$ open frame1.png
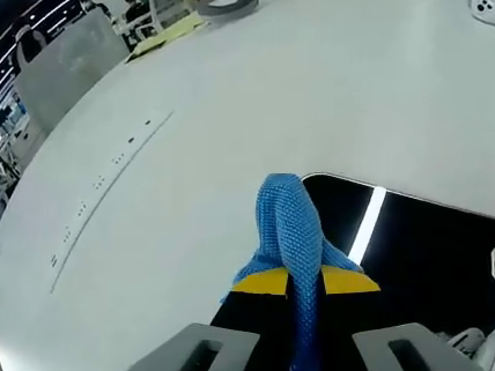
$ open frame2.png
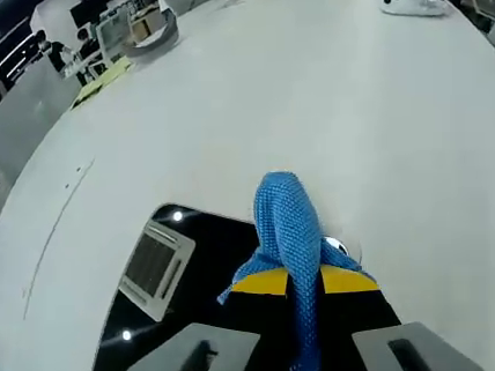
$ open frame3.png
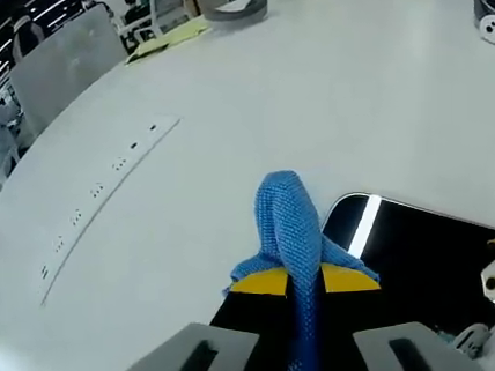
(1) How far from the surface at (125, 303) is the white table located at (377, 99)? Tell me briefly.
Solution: roughly 0.297m
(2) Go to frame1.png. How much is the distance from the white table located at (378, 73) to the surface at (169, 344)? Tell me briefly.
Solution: Straight line: 0.276m.
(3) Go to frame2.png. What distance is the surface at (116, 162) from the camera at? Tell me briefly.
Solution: Estimated at 0.294m.
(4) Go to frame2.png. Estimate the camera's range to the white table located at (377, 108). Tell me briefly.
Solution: About 0.191m from the camera.
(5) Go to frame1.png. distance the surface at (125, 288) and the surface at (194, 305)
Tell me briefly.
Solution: ~0.073m
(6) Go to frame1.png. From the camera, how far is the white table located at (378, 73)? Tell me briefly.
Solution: Somewhere near 0.211m.
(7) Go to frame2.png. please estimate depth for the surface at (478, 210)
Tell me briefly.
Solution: Approximately 0.107m.
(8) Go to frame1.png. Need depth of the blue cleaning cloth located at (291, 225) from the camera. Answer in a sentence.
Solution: That's 0.115m.
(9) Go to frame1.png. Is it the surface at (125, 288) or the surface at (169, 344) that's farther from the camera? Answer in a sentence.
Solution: That's the surface at (125, 288).
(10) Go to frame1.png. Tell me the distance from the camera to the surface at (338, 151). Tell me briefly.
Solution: 0.175m from the camera.
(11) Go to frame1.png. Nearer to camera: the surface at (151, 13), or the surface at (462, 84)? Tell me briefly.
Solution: Closer: the surface at (462, 84)
